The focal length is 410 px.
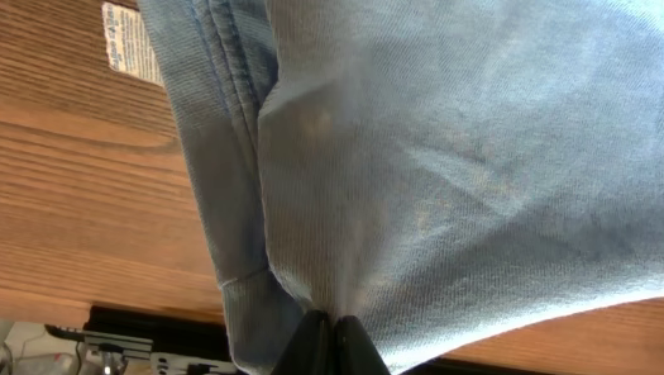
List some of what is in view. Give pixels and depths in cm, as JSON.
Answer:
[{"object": "metal frame rail", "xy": [143, 343], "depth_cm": 31.7}, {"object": "white label", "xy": [124, 39], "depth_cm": 14.4}]

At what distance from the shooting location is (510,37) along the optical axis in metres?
0.133

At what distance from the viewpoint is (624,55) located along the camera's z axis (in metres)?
0.140

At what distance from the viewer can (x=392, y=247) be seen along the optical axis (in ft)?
0.488

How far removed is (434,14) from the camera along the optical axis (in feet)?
0.414

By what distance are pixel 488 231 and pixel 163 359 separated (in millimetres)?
285

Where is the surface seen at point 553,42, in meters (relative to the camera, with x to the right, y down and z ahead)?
(0.074, -0.048, 0.135)

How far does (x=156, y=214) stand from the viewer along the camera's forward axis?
0.223 metres

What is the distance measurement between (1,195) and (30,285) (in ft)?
0.368

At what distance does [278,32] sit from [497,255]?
4.56 inches

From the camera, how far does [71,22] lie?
0.140m

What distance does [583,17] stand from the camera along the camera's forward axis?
13.1cm

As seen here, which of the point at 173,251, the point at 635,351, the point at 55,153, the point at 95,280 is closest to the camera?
the point at 55,153

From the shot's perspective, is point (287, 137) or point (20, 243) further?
point (20, 243)

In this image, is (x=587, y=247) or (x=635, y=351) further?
(x=635, y=351)

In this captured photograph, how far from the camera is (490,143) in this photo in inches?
6.04

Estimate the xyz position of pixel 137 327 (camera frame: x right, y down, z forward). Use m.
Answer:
(-0.151, 0.108, 0.318)

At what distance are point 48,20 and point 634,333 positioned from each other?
0.415 meters
